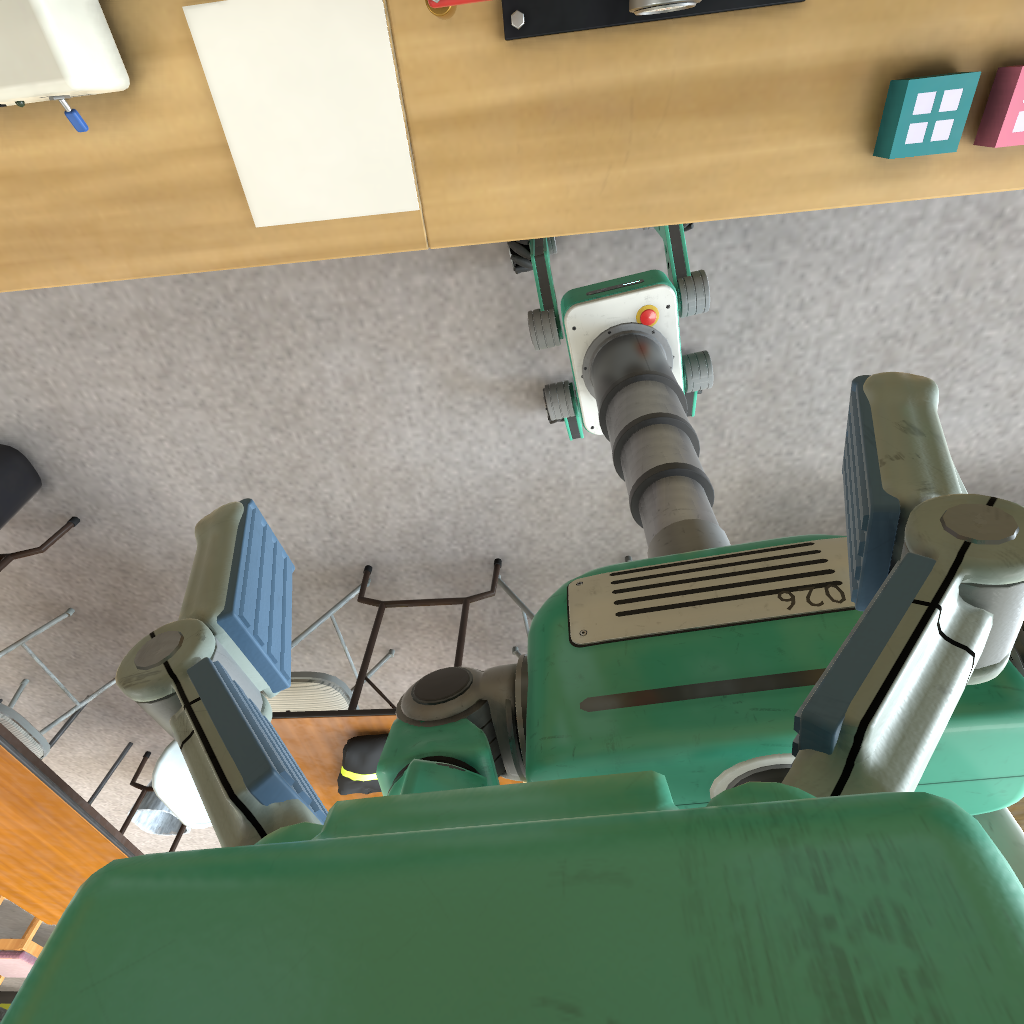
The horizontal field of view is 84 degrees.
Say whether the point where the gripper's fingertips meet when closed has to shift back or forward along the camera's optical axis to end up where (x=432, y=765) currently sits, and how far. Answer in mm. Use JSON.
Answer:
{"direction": "forward", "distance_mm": 349}

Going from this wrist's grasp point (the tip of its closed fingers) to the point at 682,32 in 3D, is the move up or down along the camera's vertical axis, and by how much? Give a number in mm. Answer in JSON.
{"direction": "up", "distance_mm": 456}

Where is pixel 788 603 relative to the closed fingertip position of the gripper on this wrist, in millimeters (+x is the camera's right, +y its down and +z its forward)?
(244, 89, 385)

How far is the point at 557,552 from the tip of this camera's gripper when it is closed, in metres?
1.991

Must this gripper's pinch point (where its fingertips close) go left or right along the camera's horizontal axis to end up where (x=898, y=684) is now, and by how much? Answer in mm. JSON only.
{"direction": "right", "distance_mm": 36}

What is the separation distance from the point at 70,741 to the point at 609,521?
3090 mm

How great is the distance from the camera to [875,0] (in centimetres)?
53.0

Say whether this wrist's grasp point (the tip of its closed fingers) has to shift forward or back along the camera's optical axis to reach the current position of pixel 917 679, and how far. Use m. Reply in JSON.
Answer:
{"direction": "back", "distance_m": 0.063}

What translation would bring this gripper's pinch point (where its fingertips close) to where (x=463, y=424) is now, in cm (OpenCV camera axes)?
(-15.9, -27.1, 167.3)

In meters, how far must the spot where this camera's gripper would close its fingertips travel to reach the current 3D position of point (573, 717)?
0.398

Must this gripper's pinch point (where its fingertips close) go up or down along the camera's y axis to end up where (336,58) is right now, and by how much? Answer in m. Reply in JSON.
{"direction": "up", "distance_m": 0.446}

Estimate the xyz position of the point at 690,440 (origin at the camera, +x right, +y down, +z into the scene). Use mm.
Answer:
(289, -116, 921)

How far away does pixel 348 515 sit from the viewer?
2034mm

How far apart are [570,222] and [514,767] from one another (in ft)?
1.951

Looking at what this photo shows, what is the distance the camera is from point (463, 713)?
1.797ft

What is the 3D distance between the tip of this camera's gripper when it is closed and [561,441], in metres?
1.719

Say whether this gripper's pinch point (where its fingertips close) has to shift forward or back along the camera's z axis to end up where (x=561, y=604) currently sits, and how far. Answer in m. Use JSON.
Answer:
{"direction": "forward", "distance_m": 0.462}

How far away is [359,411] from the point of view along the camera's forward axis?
178.4 cm

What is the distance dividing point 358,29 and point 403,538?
1.657 m

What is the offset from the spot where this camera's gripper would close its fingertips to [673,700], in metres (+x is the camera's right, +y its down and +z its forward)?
(0.127, 0.160, 0.338)
